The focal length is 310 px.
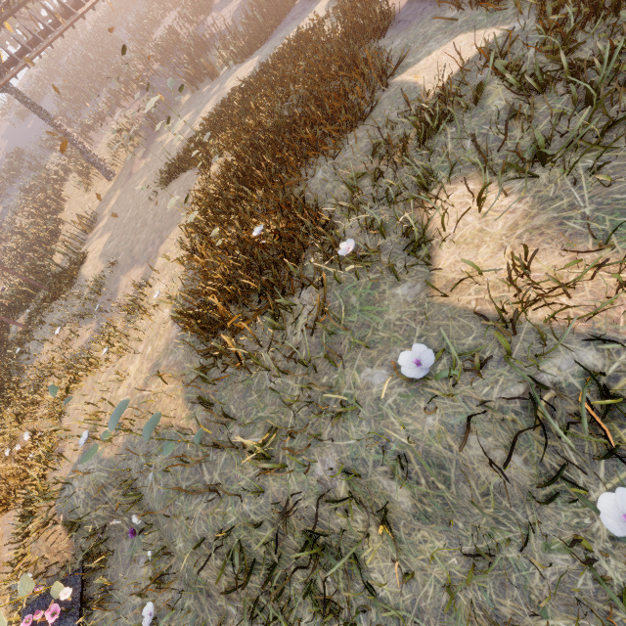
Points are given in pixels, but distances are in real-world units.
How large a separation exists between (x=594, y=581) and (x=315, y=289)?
11.0ft

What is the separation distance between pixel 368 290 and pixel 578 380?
1.84 m

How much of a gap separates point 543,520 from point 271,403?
99.0 inches

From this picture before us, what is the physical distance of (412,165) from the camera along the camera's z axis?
3770 mm

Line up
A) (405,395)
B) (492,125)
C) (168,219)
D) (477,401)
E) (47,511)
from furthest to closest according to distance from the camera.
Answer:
(168,219)
(47,511)
(492,125)
(405,395)
(477,401)

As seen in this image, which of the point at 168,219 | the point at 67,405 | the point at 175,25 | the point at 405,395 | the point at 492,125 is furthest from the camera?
the point at 175,25

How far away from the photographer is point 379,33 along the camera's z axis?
7.06 metres

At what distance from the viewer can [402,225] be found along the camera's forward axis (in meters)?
3.30

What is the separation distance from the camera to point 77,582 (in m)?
4.86

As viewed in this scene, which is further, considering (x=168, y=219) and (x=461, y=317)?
(x=168, y=219)

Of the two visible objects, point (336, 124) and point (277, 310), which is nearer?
point (277, 310)

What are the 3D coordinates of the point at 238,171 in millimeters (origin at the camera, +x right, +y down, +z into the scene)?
(-1594, -3011, 6668)

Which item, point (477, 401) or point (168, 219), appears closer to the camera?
point (477, 401)

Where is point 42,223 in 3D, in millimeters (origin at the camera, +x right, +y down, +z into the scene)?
(-22695, -7510, 26266)

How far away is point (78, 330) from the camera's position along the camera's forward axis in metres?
11.3

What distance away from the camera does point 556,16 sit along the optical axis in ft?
11.4

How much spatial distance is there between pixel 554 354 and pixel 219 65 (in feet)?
72.3

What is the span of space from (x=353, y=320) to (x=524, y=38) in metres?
4.13

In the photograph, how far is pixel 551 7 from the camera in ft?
11.9

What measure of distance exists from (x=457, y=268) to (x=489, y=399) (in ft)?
3.88

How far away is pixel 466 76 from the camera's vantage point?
13.7 ft

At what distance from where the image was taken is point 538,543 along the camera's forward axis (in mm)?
2451

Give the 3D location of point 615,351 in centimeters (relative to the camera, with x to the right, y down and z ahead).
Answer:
(188, 24, 195)
